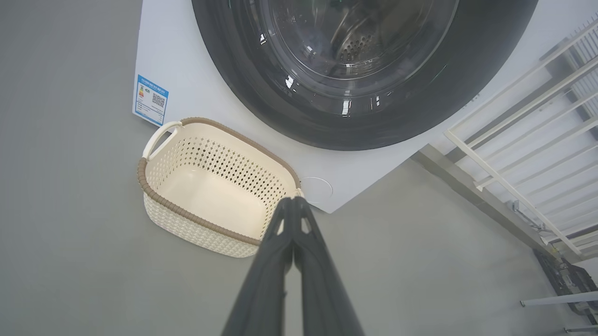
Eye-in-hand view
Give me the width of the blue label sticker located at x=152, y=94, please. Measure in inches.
2.6 in

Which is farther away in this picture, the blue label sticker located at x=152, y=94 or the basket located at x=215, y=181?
That's the basket.

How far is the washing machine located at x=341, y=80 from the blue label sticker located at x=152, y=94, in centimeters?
That's roughly 37.9 cm.

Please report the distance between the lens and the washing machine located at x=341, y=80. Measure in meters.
It's about 0.417 m away.

